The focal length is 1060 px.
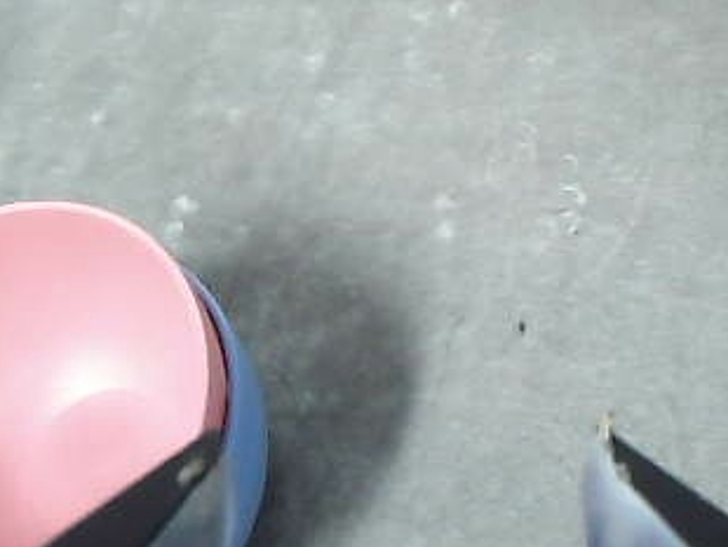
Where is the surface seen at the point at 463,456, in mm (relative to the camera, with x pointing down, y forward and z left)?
(64, 367, -35)

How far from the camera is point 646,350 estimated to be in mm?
361

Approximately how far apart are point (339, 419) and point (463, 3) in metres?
0.20

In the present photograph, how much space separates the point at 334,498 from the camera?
0.38m

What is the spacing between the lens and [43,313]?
0.40 metres

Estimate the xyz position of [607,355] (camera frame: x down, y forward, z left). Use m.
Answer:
(0.029, 0.365, -0.084)

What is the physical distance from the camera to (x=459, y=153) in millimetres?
432

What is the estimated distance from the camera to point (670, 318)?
36.3cm

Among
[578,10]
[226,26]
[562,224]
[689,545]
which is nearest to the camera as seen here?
[689,545]

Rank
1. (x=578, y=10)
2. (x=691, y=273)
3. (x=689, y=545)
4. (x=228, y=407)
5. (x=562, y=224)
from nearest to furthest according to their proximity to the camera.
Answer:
(x=689, y=545) → (x=228, y=407) → (x=691, y=273) → (x=562, y=224) → (x=578, y=10)

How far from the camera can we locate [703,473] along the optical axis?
334mm

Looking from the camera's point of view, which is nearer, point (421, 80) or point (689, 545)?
point (689, 545)

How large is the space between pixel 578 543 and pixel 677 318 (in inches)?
3.34

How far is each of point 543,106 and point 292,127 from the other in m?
0.12

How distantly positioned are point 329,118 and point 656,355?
186 millimetres

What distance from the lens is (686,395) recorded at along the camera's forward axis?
34.8 cm

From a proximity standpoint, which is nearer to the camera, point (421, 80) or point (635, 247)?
point (635, 247)

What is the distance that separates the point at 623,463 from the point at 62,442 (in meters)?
0.33

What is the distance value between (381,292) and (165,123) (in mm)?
157

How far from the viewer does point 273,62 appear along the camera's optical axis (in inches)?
19.64

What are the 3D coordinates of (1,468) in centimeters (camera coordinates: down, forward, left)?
(7.2, 40.2, 13.4)

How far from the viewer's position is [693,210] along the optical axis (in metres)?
0.38

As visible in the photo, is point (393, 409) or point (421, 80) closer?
point (393, 409)
